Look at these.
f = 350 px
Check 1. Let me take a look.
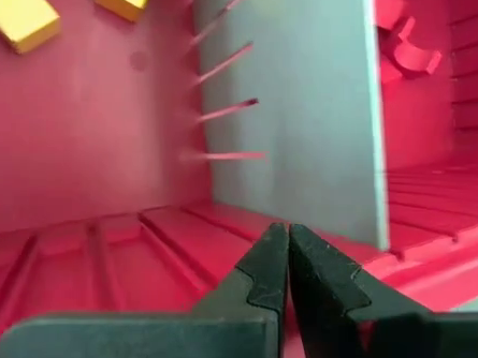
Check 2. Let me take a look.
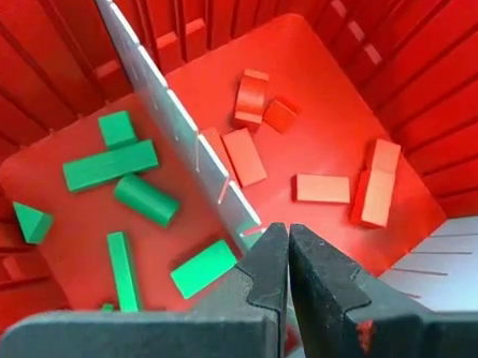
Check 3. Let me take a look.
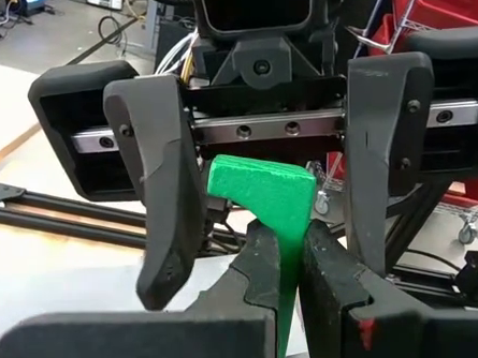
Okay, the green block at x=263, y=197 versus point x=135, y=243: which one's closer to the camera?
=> green block at x=263, y=197
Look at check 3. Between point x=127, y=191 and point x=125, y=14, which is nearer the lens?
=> point x=127, y=191
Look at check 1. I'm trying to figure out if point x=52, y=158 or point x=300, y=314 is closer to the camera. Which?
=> point x=300, y=314
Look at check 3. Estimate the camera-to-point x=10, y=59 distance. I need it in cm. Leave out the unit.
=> 312.8
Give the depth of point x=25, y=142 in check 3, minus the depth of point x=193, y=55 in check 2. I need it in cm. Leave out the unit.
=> 38.7
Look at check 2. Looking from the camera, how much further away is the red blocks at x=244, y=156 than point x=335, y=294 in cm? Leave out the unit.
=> 31.5
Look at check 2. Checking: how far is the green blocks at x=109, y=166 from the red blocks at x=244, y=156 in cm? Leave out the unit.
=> 13.9
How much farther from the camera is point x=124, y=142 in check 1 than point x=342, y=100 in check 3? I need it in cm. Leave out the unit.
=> 6.4
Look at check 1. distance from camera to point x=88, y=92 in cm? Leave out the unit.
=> 20.3
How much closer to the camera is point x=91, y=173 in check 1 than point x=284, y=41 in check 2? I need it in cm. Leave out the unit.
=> 22.8
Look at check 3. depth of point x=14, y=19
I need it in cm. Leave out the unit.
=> 381.8
